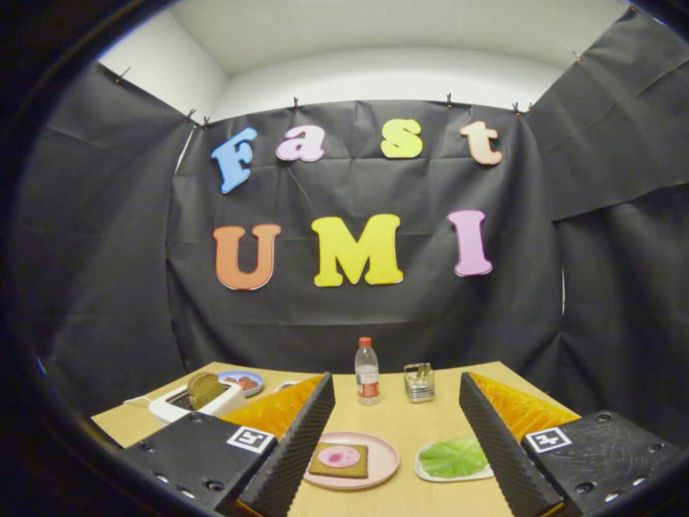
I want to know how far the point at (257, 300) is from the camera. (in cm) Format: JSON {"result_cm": 105.9}
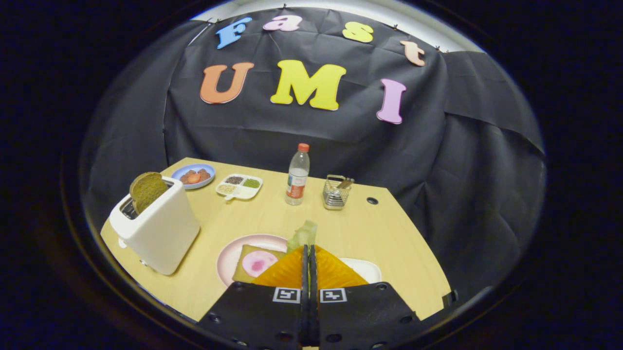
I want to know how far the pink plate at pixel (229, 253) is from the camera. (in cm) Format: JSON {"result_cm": 27.8}
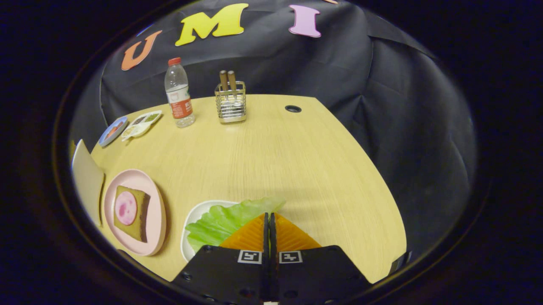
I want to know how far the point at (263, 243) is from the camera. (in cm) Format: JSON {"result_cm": 8.2}
